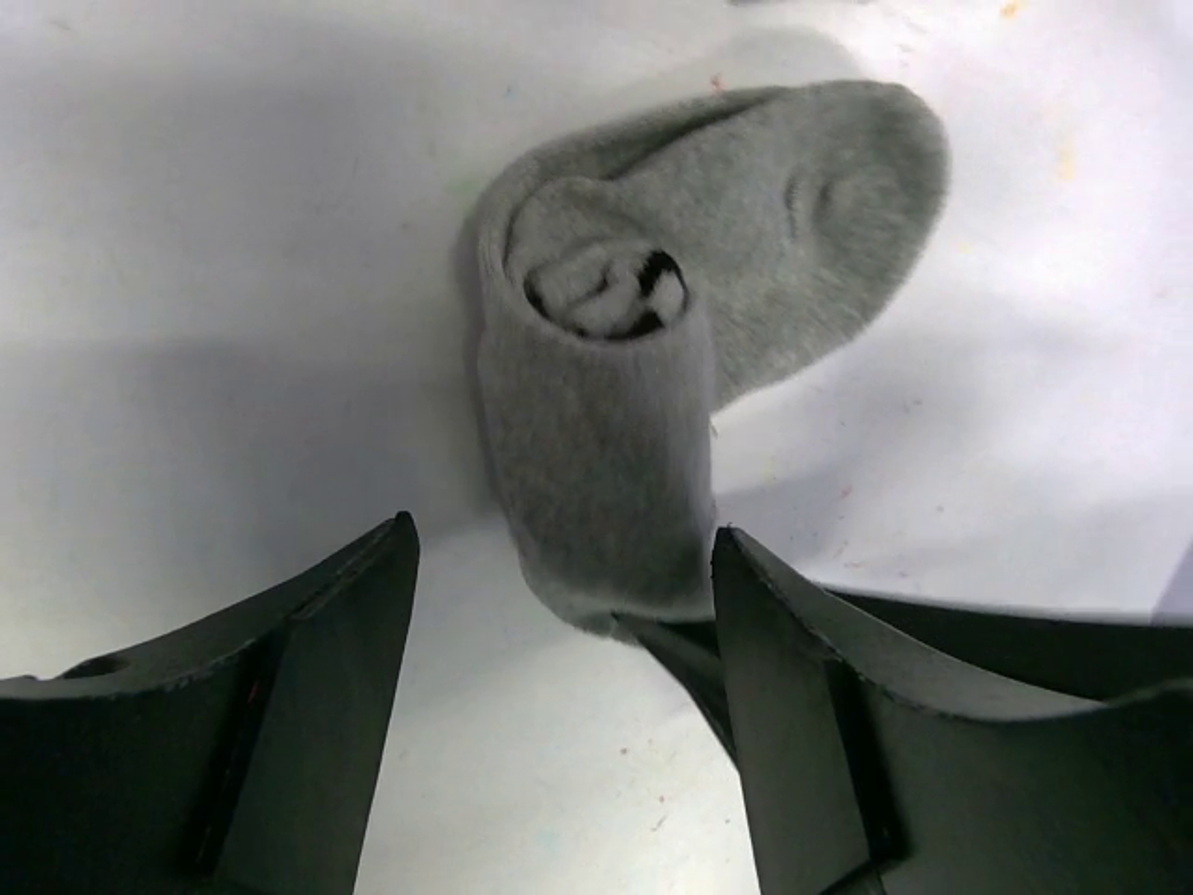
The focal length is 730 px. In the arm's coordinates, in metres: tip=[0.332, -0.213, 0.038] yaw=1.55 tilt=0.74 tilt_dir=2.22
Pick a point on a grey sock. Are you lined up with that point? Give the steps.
Grey sock: pixel (606, 429)
Where the gripper would land if lowered vertically: (549, 526)
Offset right in the picture ≈ 0.005 m
Offset up in the picture ≈ 0.026 m
Picture right, in the arm's axes = (cos(yaw), sin(yaw)) = (cos(1.55), sin(1.55)) = (0.021, 1.000)
Picture up, in the arm's axes = (-sin(yaw), cos(yaw)) = (-1.000, 0.021)
Move = offset right · picture right + offset up · picture up = 0.005 · (0.021, 1.000) + 0.026 · (-1.000, 0.021) = (-0.026, 0.006) m
New position = tip + move = (0.332, -0.213) + (-0.026, 0.006) = (0.306, -0.207) m
Length of the move = √((-0.026)² + 0.006²) = 0.027 m
Lined up (within 0.02 m)? 0.027 ≥ 0.02, so no
